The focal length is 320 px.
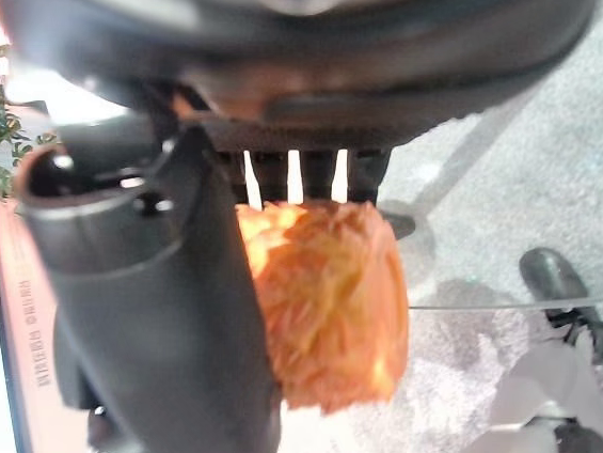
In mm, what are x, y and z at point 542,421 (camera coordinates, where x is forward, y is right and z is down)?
(253, 188, 152)

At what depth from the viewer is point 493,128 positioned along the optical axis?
561 mm

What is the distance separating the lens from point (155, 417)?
72 millimetres

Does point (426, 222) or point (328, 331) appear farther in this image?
point (426, 222)

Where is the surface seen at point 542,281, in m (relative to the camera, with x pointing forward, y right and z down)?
(0.511, 0.369, 0.085)

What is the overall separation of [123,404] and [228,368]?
1.01 inches

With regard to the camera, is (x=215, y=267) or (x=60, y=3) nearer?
(x=60, y=3)

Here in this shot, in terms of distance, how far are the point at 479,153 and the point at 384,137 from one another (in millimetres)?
589

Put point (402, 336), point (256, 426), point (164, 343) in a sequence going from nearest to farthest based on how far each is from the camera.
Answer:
point (164, 343) → point (256, 426) → point (402, 336)

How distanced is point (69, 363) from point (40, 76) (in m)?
0.178

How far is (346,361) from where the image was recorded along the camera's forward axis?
0.313ft

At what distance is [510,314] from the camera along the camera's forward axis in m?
0.563

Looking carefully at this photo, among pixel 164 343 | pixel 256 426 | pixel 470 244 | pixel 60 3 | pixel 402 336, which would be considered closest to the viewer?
pixel 60 3

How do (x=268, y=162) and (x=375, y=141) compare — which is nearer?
(x=375, y=141)

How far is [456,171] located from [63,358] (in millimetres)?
628

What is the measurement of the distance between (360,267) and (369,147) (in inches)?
1.51

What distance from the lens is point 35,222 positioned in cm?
5.0

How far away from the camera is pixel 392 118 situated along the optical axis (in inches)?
2.49

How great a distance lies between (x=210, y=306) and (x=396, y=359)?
71 millimetres

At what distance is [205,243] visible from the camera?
0.060m

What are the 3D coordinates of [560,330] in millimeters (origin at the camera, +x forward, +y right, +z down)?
(522, 409, 165)

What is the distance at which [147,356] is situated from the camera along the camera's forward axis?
63 mm

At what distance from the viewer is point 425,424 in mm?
692
